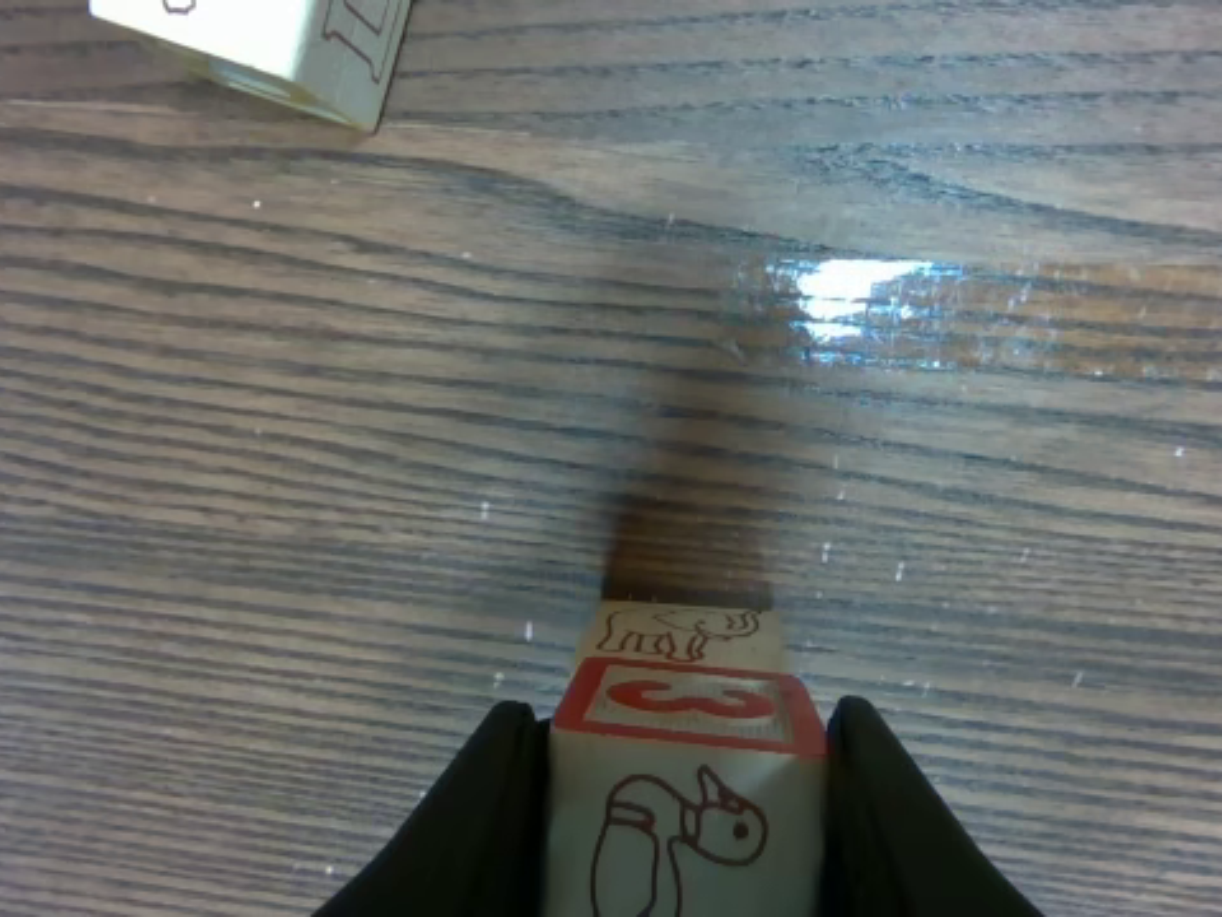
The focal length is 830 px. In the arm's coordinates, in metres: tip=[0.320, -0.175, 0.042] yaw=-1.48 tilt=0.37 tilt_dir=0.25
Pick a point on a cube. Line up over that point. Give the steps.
Cube: pixel (688, 742)
Spot straight below the gripper: (651, 752)
Offset right in the picture ≈ 0.005 m
Offset up in the picture ≈ 0.007 m
Picture right, in the arm's axes = (cos(yaw), sin(yaw)) = (cos(-1.48), sin(-1.48)) = (0.091, -0.996)
Picture up, in the arm's axes = (-sin(yaw), cos(yaw)) = (0.996, 0.091)
Move = offset right * picture right + offset up * picture up = 0.005 * (0.091, -0.996) + 0.007 * (0.996, 0.091) = (0.007, -0.004) m
Target = tip + move = (0.320, -0.175) + (0.007, -0.004) = (0.327, -0.179) m
Distance to move = sqrt(0.007^2 + (-0.004)^2) = 0.008 m
Lined up before moving (within 0.02 m)? 0.008 < 0.02, so yes
